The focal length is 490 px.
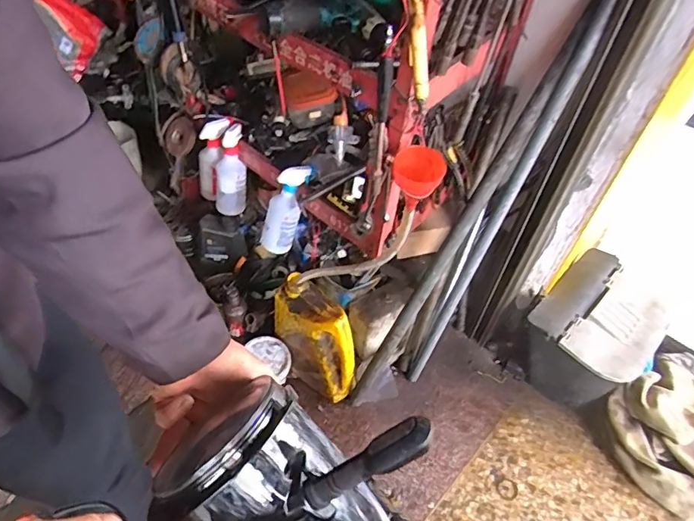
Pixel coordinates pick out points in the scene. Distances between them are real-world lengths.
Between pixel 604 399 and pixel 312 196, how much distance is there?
2.907 feet

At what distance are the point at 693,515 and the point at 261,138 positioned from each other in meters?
1.321

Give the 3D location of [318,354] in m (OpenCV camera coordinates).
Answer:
(-0.064, 0.210, 1.110)

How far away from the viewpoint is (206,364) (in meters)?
0.448

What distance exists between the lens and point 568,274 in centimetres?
134.7

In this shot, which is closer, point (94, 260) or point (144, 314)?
point (94, 260)

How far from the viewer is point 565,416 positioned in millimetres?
1279

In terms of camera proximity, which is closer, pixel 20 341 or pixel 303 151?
pixel 20 341

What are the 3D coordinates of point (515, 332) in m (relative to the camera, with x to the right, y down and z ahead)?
(0.466, 0.198, 1.376)

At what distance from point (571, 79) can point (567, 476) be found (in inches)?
35.24

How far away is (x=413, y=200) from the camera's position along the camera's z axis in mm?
817

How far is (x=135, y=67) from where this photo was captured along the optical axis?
1176 millimetres

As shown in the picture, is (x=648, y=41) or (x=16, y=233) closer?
(x=16, y=233)

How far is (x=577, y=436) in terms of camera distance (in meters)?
1.249

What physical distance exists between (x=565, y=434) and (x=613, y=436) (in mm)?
107

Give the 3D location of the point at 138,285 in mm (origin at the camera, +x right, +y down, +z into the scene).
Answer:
(-161, 19, 380)

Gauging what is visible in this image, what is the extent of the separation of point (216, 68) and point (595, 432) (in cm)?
138.8

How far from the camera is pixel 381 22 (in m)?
0.850

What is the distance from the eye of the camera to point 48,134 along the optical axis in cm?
30.3

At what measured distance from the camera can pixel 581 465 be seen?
1205mm

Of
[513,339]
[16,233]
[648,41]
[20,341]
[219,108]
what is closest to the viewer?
[16,233]

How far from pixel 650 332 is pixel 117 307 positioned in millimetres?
1255

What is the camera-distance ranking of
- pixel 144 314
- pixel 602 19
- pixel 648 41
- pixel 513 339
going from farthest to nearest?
pixel 513 339, pixel 648 41, pixel 602 19, pixel 144 314
